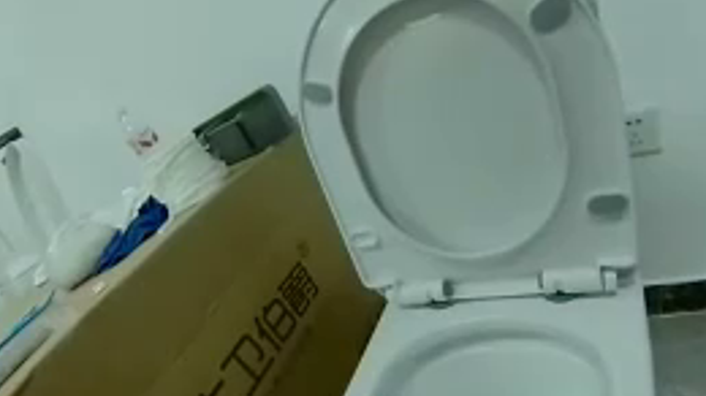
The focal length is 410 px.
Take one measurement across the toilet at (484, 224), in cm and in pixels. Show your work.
True span: about 35.1 cm
Edge pixels: (342, 234), (632, 214)
Span in the image = sqrt((632 - 342)^2 + (234 - 214)^2) = 291 px
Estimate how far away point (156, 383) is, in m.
0.461
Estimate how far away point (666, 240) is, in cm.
71.4
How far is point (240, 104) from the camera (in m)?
0.714
